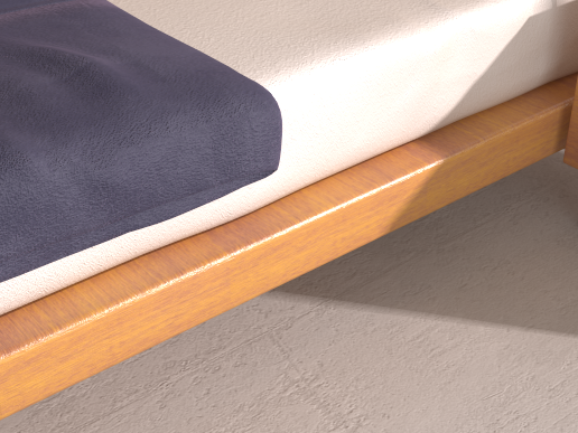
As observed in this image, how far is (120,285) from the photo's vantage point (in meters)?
1.66

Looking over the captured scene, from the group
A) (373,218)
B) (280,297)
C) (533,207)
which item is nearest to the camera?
(373,218)

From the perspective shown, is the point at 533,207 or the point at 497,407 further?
the point at 533,207

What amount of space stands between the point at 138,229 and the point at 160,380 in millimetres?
391

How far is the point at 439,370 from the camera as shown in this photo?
6.41ft

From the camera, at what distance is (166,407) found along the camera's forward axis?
6.09 feet

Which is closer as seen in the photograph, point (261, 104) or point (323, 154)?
point (261, 104)

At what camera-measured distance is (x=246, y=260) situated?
5.84ft

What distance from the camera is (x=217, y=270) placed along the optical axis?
174 cm

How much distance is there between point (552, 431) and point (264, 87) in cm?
80

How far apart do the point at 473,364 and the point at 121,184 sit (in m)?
0.83

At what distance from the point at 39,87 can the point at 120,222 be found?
264mm

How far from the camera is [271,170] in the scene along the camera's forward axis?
5.78ft

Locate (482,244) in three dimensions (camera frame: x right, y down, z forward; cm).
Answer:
(44, 6, 232)

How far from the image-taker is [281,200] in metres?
1.89

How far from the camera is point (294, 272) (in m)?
1.88

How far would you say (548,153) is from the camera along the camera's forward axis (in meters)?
2.28

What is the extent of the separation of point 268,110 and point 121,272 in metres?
0.38

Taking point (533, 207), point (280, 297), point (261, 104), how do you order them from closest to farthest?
point (261, 104) → point (280, 297) → point (533, 207)

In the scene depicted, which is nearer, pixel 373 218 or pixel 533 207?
pixel 373 218

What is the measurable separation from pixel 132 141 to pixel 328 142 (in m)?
0.46

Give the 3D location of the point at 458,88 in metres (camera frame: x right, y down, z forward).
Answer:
(0.35, -0.26, 2.07)

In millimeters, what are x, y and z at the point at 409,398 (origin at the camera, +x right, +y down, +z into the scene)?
(224, 342, 1887)
